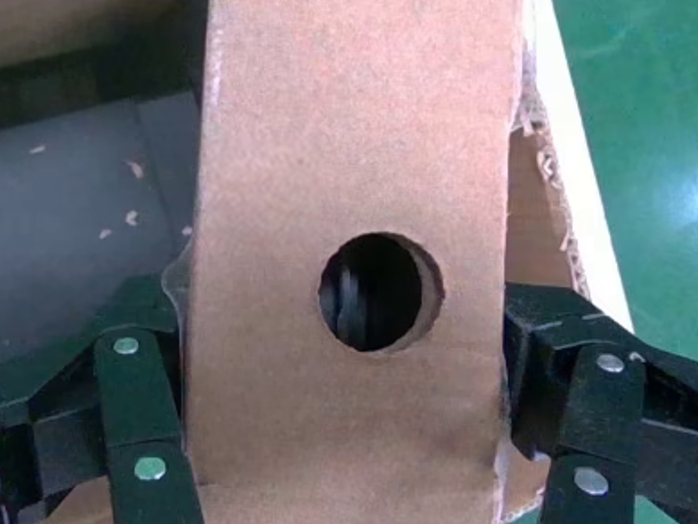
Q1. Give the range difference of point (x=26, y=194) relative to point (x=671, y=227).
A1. -6.8 inches

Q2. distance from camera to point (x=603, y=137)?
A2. 25.7 inches

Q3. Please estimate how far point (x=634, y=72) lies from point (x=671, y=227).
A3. 5.3 inches

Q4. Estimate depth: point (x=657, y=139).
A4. 26.4 inches

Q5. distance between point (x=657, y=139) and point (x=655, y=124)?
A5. 0.5 inches

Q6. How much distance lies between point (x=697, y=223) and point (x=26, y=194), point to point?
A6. 21.4 inches

